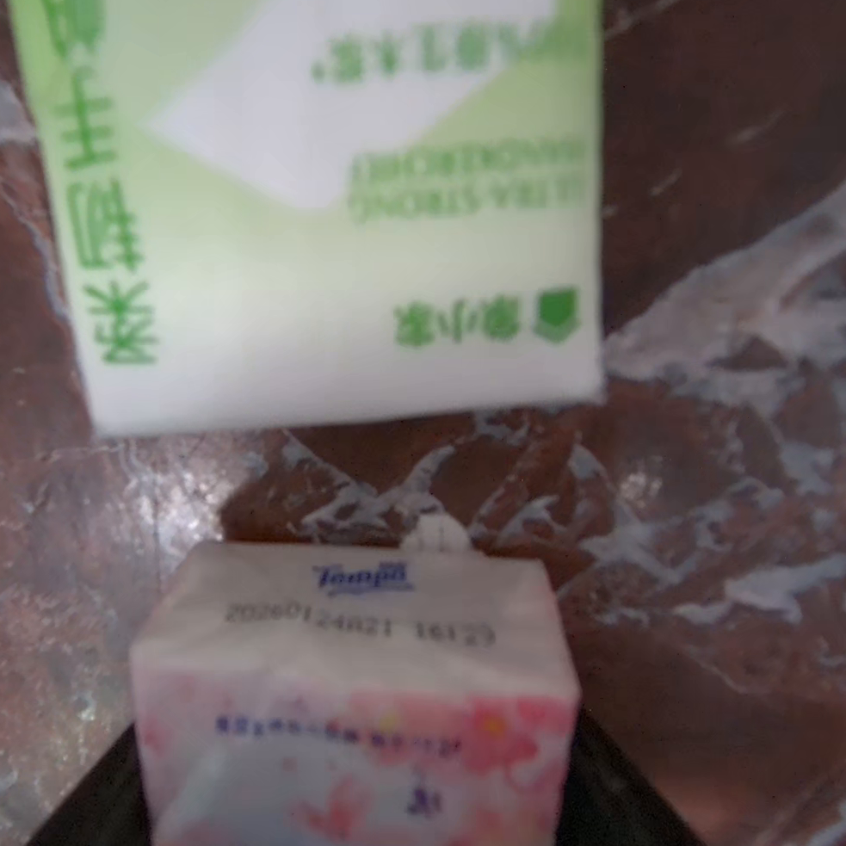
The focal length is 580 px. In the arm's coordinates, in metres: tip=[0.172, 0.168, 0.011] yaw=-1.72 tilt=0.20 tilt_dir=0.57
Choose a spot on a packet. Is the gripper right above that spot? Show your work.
Packet: pixel (358, 726)
Where the gripper would land: (363, 727)
Offset right in the image ≈ 0.003 m
Offset up in the image ≈ 0.024 m
Image right, in the arm's axes = (cos(yaw), sin(yaw)) = (cos(-1.72), sin(-1.72)) = (-0.149, -0.989)
Image up, in the arm's axes = (-sin(yaw), cos(yaw)) = (0.989, -0.149)
Move = offset right × image right + offset up × image up = 0.003 × (-0.149, -0.989) + 0.024 × (0.989, -0.149) = (0.023, -0.007) m
New position = tip + move = (0.172, 0.168) + (0.023, -0.007) = (0.195, 0.161) m
Length of the move = √(0.023² + (-0.007)²) = 0.024 m
Lined up (within 0.02 m)? 0.024 ≥ 0.02, so no
